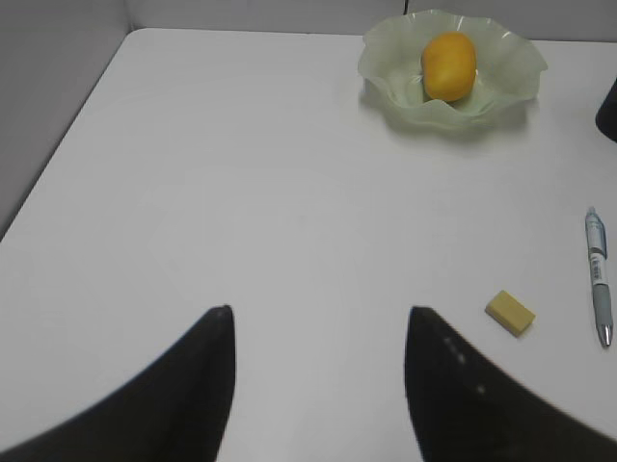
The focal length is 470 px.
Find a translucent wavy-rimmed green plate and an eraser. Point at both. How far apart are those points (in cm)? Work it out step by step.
Translucent wavy-rimmed green plate: at (511, 63), depth ≈ 57.6 cm
Eraser: at (504, 307), depth ≈ 38.4 cm
Difference across the image ≈ 27.2 cm
Depth difference = 57.6 − 38.4 = 19.2 cm
Total distance = √(difference across the image² + depth difference²) = √(27.2² + 19.2²) = 33.3 cm
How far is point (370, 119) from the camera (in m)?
0.559
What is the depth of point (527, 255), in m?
0.430
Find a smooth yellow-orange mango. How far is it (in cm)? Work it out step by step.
Location: (448, 58)
Edges: (422, 66), (475, 66)
Span in pixels = 475 − 422 = 53 px
True span ≈ 6.0 cm
Depth = focal length × true span ÷ span in pixels = 470 × 6.0 ÷ 53 = 53.2 cm
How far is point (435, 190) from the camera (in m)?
0.484
